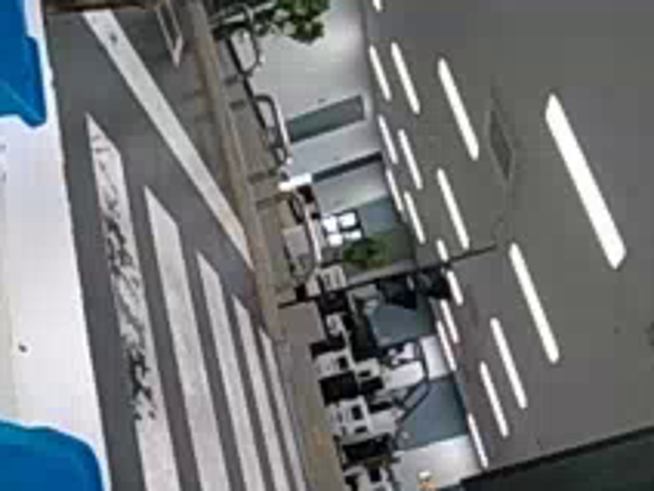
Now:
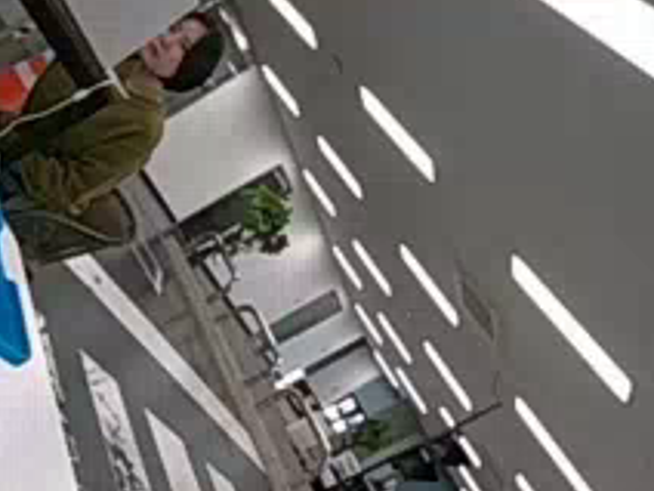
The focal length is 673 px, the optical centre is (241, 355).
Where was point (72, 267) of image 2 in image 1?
[89, 20]
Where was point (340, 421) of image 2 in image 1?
[337, 234]
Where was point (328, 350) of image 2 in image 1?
[341, 159]
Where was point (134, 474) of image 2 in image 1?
[125, 249]
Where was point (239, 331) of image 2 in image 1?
[253, 122]
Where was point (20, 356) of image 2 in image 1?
[37, 118]
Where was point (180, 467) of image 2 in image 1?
[170, 251]
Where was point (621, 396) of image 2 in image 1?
[612, 262]
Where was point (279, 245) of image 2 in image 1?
[312, 33]
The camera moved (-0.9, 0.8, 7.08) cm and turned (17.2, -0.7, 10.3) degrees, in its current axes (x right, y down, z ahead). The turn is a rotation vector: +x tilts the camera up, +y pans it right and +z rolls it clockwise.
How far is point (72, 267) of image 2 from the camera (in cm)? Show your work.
Match in image 1: (89, 20)
Lens distortion: small
Without the rotation = (89, 20) rotated by (-17.2, 0.7, -10.3) degrees = (75, 273)
Parallax in y = 273 - 267 = 6 px, too small to triangulate
Depth ≈ 421.3 cm
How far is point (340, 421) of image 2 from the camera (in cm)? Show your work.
Match in image 1: (337, 234)
Lens distortion: small
Without the rotation = (337, 234) rotated by (-17.2, 0.7, -10.3) degrees = (339, 421)
Parallax in x = 339 - 340 = -1 px, too small to triangulate
Depth ≈ 809.7 cm
